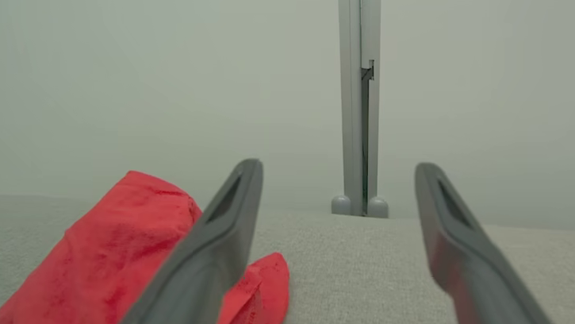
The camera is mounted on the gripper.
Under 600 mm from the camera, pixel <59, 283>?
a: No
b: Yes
b
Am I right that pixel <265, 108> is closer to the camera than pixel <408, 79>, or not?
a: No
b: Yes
a
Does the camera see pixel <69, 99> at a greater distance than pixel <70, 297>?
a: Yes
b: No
a
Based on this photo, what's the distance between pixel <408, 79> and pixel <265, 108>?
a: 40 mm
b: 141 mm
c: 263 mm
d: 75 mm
c
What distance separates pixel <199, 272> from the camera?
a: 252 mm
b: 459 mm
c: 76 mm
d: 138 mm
c
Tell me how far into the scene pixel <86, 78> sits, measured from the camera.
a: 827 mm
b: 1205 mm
a
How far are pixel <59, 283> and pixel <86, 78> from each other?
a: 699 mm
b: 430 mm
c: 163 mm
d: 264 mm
a
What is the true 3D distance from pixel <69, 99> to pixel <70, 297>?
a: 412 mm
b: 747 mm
b
